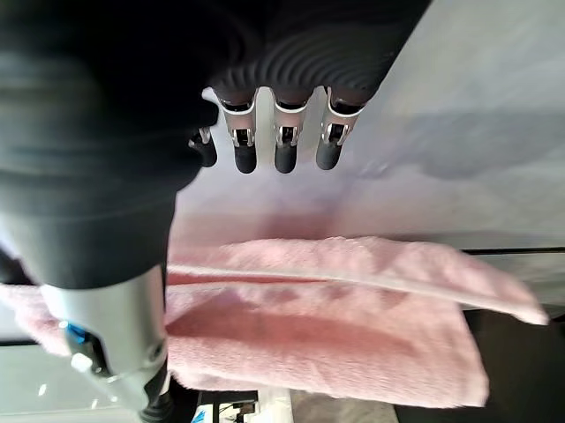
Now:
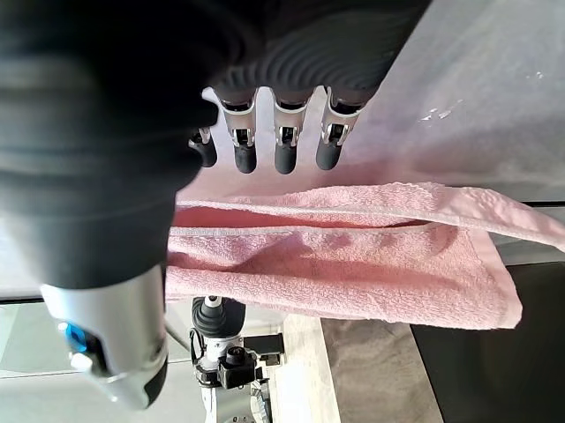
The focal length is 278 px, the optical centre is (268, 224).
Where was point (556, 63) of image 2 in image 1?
[484, 106]
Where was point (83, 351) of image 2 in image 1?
on the gripper
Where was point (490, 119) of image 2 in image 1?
[426, 162]
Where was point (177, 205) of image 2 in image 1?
hidden
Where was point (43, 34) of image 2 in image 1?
on the gripper
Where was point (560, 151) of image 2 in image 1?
[507, 193]
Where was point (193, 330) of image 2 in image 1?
hidden
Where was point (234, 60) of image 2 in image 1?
on the gripper
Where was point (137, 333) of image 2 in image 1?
on the gripper
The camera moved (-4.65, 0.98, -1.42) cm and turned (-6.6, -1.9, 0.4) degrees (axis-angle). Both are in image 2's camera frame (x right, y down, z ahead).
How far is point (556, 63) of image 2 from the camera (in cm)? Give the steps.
Match in image 1: (484, 106)
Lens distortion: too large to triangulate
Estimated depth ≈ 18.1 cm
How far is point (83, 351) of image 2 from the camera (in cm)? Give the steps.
Match in image 1: it moves with the camera, so can't triangulate
Estimated depth ≈ 6.4 cm
